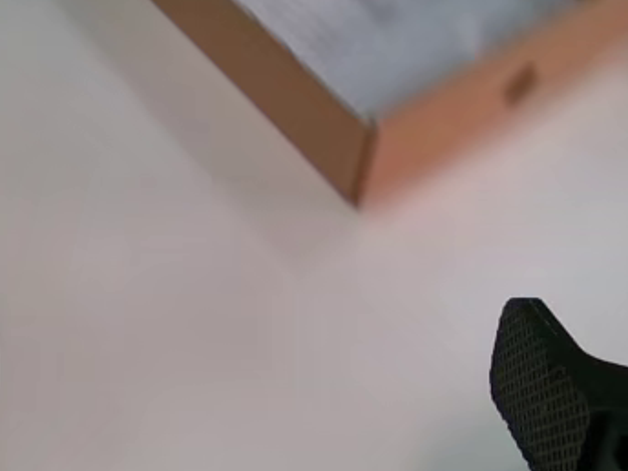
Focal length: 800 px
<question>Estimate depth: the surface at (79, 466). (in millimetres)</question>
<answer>About 268 millimetres from the camera.</answer>
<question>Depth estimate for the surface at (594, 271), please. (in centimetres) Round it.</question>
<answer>35 centimetres or so.</answer>
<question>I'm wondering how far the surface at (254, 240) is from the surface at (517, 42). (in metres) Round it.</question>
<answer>The distance is about 0.13 metres.</answer>
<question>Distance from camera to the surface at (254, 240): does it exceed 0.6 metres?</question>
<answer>No</answer>
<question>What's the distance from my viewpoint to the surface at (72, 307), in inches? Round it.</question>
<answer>About 12 inches.</answer>
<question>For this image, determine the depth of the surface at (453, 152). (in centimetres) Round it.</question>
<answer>Its depth is about 37 centimetres.</answer>
